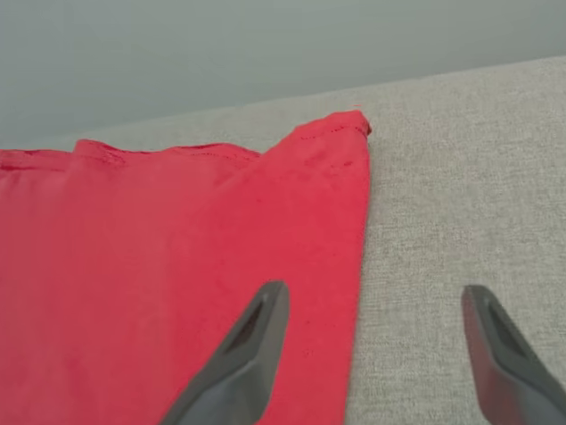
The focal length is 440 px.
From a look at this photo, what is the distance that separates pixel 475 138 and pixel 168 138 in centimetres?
23.7

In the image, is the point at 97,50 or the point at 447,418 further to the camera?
the point at 97,50

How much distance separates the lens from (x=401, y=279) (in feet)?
0.687

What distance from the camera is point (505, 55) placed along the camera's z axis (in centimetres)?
49.7

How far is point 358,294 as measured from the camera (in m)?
0.211

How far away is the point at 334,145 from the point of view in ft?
0.899

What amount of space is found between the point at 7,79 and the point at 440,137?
660mm

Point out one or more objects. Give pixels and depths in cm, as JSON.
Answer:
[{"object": "red garment", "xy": [127, 293], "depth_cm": 26.1}]

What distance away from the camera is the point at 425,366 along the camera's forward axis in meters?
0.177

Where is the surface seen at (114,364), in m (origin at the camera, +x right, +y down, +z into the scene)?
(-0.084, 0.077, 0.231)

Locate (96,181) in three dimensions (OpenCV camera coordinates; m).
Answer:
(-0.132, -0.021, 0.345)

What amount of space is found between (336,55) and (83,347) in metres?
0.439

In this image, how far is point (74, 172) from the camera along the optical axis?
0.358 m

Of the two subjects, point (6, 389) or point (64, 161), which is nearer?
point (6, 389)

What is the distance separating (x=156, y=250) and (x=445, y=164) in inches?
7.11

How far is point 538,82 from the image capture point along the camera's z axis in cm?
29.3

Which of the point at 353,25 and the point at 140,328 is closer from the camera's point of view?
the point at 140,328

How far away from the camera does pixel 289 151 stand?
285 millimetres
